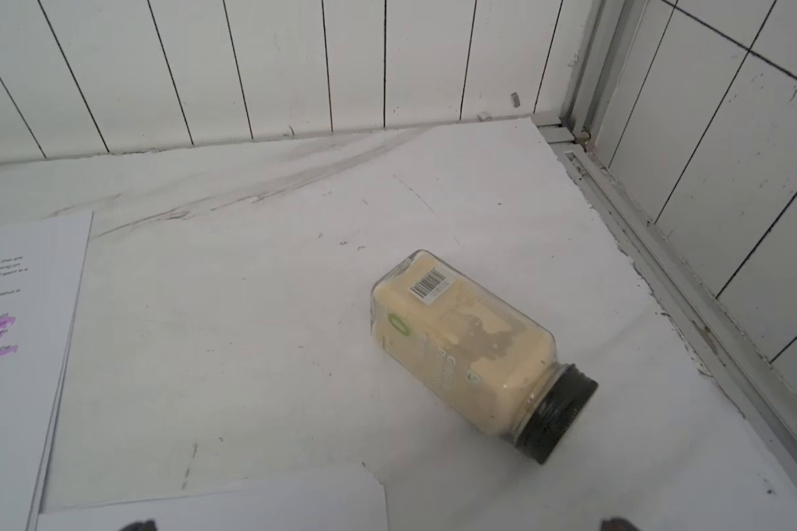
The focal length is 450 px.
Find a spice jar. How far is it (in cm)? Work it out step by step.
Pixel: (464, 341)
Edges: (376, 282), (572, 422)
Size in pixels = sqrt((572 - 376)^2 + (422 - 282)^2) = 241 px
Physical size: about 10.5 cm
Depth = focal length * physical size / size in pixels = 450 * 10.5 / 241 = 19.6 cm
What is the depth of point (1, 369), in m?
0.244
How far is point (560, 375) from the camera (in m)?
0.188
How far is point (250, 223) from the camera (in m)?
0.322
